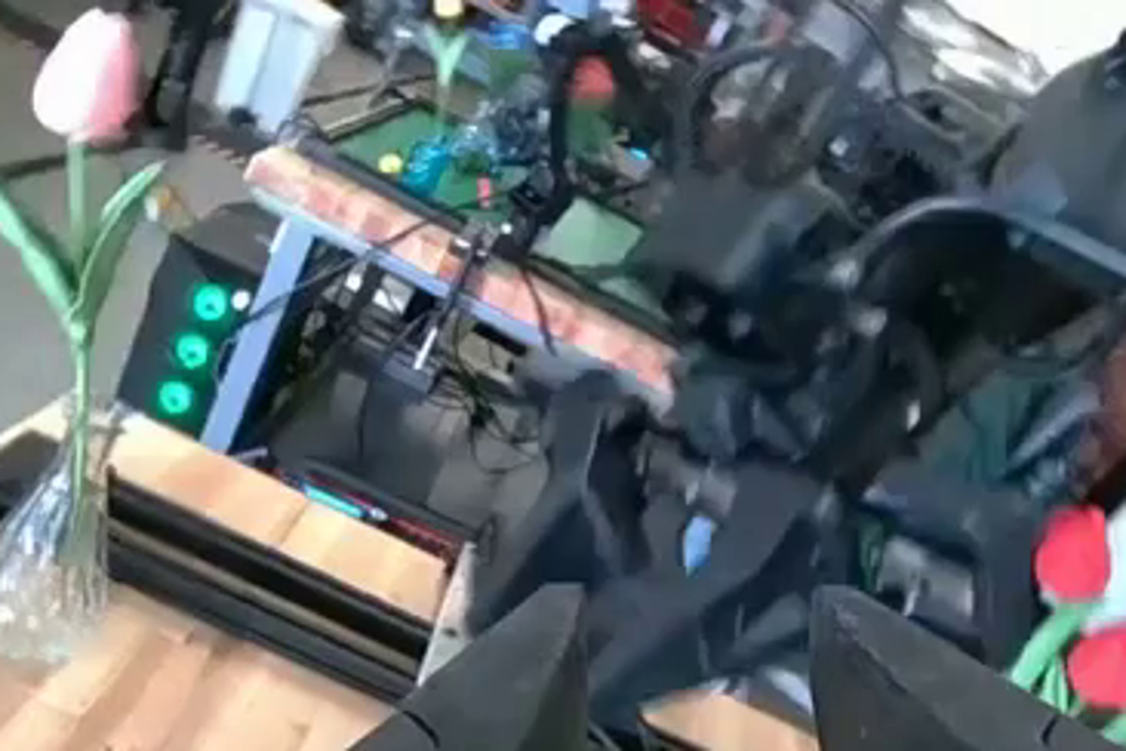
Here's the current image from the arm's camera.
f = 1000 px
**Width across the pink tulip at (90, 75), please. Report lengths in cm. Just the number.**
3.7

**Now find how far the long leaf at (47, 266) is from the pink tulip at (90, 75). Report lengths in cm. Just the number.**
8.2

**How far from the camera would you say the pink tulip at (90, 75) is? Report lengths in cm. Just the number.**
39.3

